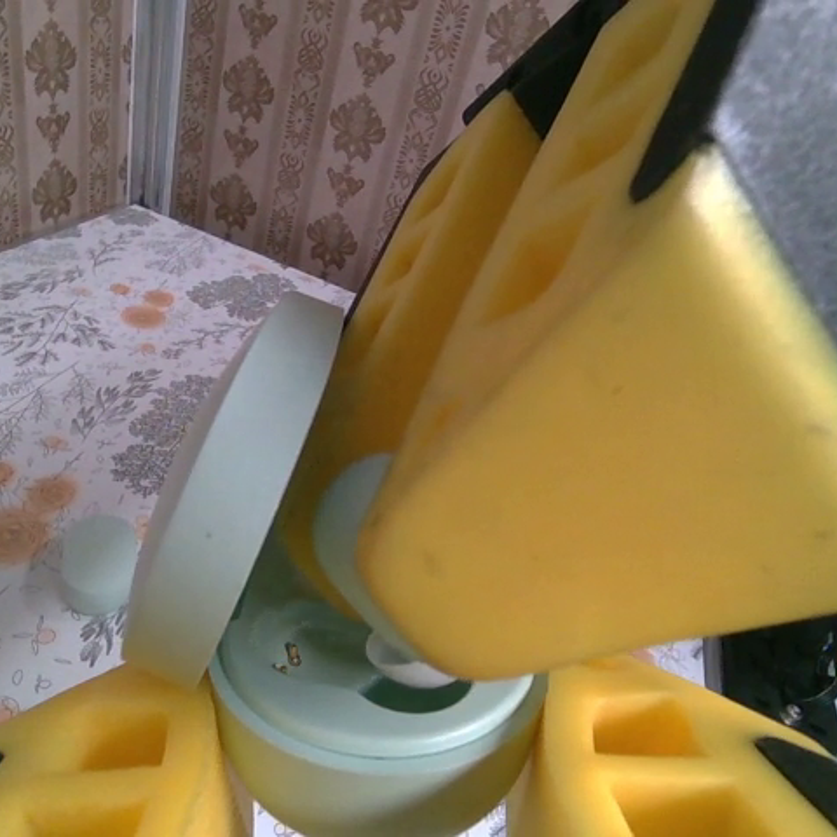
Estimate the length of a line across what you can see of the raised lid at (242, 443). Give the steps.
Real size: about 4.2 cm
Edges: (151, 669), (303, 294)
Apparent size = sqrt((303 - 151)^2 + (669 - 294)^2) = 405 px
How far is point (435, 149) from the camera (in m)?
0.737
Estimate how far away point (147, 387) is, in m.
0.555
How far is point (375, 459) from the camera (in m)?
0.067
